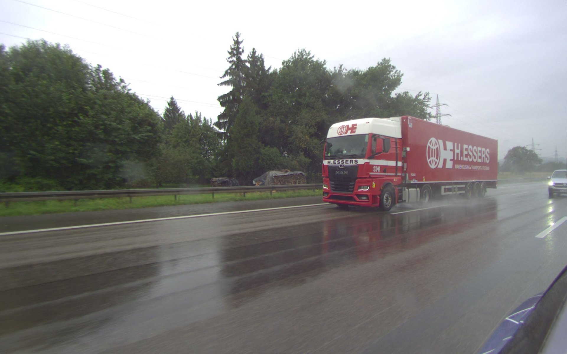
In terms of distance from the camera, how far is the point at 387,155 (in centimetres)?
1191

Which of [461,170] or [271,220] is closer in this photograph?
[271,220]

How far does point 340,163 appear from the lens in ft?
40.9

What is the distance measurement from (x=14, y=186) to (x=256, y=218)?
12.2 m

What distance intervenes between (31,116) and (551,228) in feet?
70.5

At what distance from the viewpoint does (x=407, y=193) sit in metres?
12.9

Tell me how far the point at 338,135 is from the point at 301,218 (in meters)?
4.75

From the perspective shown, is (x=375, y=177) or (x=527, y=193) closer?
(x=375, y=177)

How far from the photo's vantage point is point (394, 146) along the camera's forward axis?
40.1 feet

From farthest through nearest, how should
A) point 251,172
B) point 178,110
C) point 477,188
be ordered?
1. point 178,110
2. point 251,172
3. point 477,188

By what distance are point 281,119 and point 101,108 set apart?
71.2 feet

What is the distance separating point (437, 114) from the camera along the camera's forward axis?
40.4 meters

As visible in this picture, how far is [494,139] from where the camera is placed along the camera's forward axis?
2028 cm

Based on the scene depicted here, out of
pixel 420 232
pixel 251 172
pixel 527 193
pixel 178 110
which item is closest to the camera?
pixel 420 232

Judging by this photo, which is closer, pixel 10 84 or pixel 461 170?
pixel 10 84

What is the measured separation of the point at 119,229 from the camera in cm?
774

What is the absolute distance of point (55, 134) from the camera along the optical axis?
14.8 m

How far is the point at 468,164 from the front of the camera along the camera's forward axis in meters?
17.5

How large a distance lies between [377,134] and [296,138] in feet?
67.2

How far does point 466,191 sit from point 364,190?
8020mm

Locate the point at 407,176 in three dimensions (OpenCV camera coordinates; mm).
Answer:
(5747, 128, 13141)

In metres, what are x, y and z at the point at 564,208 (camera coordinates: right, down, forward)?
(12.64, 1.47, 12.99)

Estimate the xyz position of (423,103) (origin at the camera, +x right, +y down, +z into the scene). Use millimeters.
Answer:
(17905, -8362, 36454)
